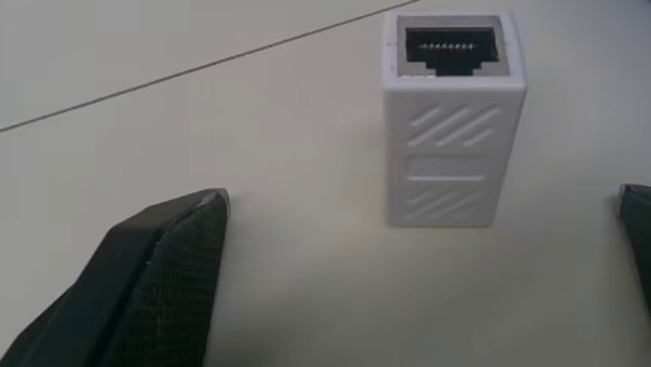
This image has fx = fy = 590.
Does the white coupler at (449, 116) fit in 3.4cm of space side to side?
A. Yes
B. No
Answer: A
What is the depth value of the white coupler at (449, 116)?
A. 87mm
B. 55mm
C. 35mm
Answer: A
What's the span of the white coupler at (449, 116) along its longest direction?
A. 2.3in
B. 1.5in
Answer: B
